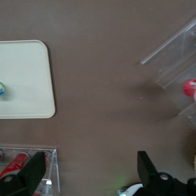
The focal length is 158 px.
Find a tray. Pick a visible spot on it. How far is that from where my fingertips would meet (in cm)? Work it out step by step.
Where the fingertips would meet: pixel (92, 152), depth ≈ 15.5 cm
Tray: pixel (18, 65), depth ≈ 52.2 cm
Forward = object depth - fingertip depth = 52.2 - 15.5 = 36.7 cm
Right of the fingertips ≈ -26.9 cm
Down from the fingertips ≈ -16.1 cm
Straight-line distance = √(forward² + right² + down²) = √(36.7² + (-26.9)² + (-16.1)²) = 48.3 cm
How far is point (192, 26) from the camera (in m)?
0.471
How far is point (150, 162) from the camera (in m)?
0.113
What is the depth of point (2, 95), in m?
0.555
